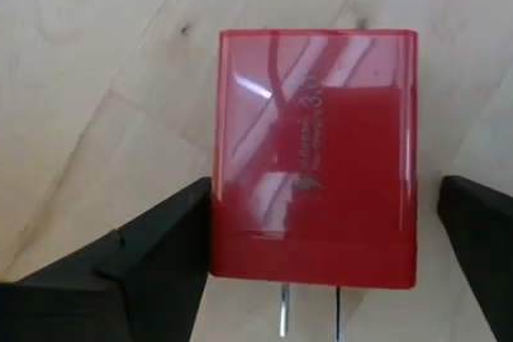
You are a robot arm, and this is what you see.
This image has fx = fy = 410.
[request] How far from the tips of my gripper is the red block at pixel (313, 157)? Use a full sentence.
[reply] From the fingertips, the distance to the red block at pixel (313, 157) comes to 2.7 centimetres.
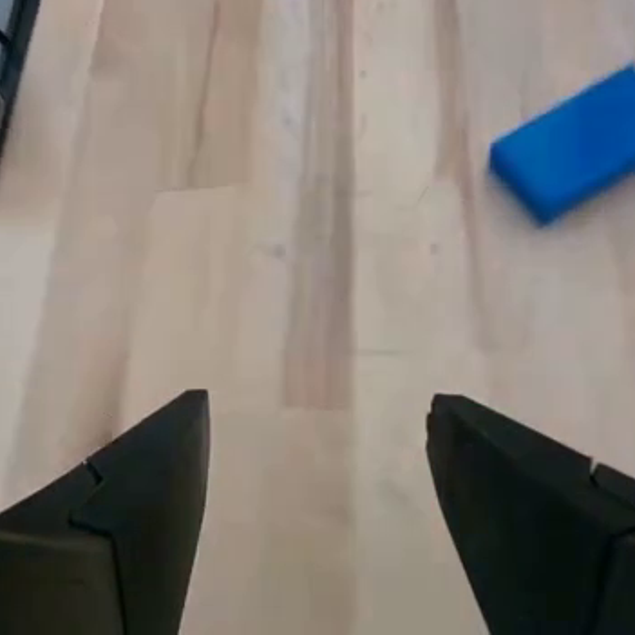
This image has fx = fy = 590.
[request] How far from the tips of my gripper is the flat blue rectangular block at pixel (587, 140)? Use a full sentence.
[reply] From the fingertips, the distance to the flat blue rectangular block at pixel (587, 140) comes to 16.9 centimetres.
